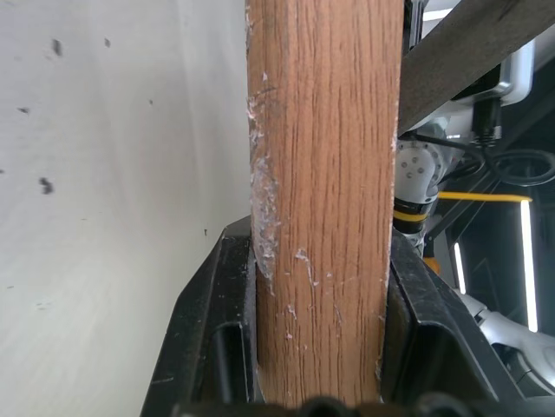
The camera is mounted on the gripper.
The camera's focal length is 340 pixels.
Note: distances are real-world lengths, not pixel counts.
The spot at pixel <335, 387> from the spot at pixel <362, 194>, distance?
I get 3.8 centimetres.
distance camera the spot at pixel <166, 29>
Maybe 17.8 centimetres.
Need depth of the spot at pixel <279, 385> from the camera.
Looks like 6.7 centimetres.
how far is the spot at pixel <81, 195> from the spot at pixel <166, 29> in real life
About 10.6 centimetres.
Of the spot at pixel <398, 341> and the spot at pixel <81, 195>, which has the smaller depth?
Closer: the spot at pixel <398, 341>
Is the spot at pixel <362, 194> in excess of 2.4 centimetres from the lens? (yes/no)
Yes.
